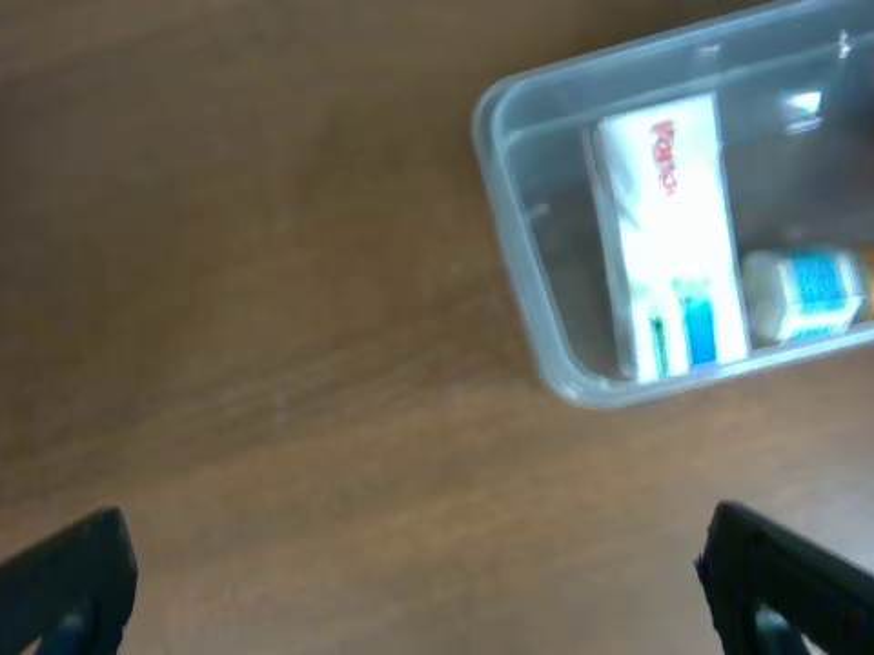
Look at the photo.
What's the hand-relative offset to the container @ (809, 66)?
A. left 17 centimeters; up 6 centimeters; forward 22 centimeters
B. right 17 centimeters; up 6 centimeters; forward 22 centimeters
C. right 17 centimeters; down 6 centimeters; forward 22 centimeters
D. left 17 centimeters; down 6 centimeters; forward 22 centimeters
B
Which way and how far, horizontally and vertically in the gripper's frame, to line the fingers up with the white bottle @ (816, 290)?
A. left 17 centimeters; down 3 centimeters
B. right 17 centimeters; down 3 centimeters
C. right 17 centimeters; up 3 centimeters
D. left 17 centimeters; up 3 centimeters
B
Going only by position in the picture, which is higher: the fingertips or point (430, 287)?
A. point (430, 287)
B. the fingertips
A
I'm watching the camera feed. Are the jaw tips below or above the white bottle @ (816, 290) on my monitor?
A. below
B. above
A
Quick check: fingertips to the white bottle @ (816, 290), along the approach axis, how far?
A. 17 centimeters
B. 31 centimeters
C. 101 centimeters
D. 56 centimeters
A
